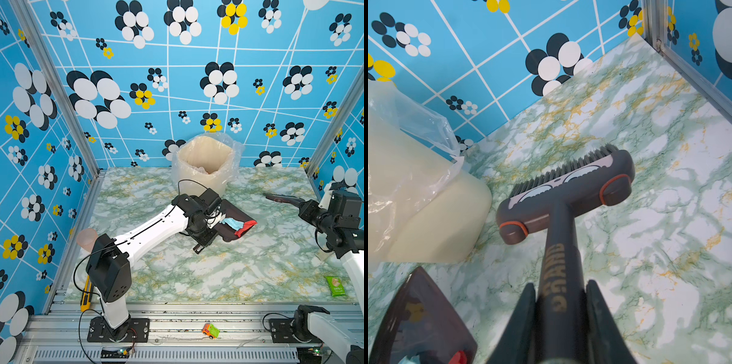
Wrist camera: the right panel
Depth-wise, the spot at column 634, row 95 or the grey brush near column 566, row 188: which comes first?
grey brush near column 566, row 188
How far does the camera sit from the spot at column 474, row 105? (in centimeters)
52.0
Work out how far the grey brush near column 566, row 188 is from the spot at column 684, row 235. (in centimeters)
22.9
Tell me the distance between the camera and the spot at column 426, row 84. (in centimeters)
45.4
Can you measure the spot at column 634, row 95 to the spot at column 712, row 225? (in centimeters)
26.9
checking depth order, the spot at column 694, row 66 or the spot at column 684, row 235 nearer the camera?
spot at column 684, row 235
Give the depth of the spot at column 712, row 225 relative to the camera. (in centimeters)
28.0
what is distance of the spot at column 633, row 32 to the camera
(in centimeters)
47.2
